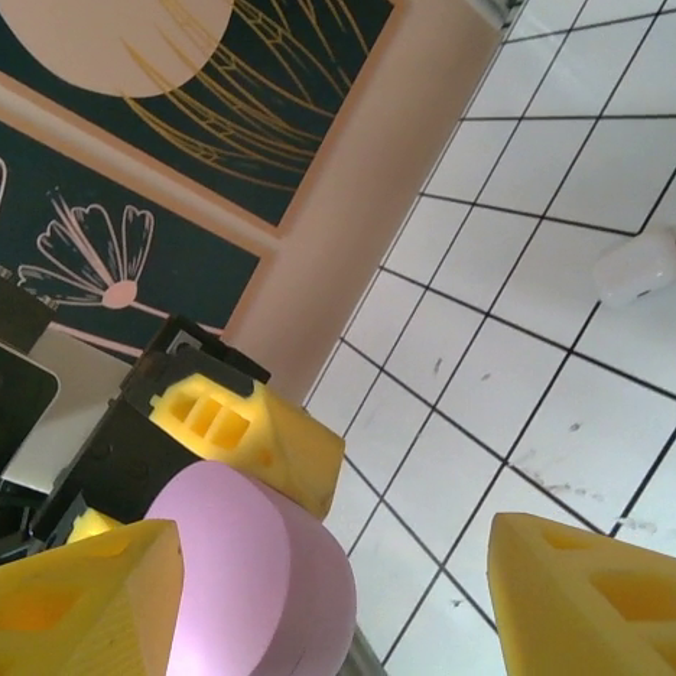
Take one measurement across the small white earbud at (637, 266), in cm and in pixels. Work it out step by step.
True size ≈ 4.3 cm
Endpoints: (623, 242), (652, 292)
Size in pixels = sqrt((652 - 623)^2 + (292 - 242)^2) = 58 px
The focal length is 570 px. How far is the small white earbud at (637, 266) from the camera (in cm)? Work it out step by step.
Distance = focal length * true size / size in pixels = 570 * 4.3 / 58 = 42.3 cm
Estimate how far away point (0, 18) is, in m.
0.545
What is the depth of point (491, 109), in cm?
64.0
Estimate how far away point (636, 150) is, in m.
0.460
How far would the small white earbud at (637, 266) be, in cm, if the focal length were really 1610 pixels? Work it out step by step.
Distance = focal length * true size / size in pixels = 1610 * 4.3 / 58 = 119.4 cm
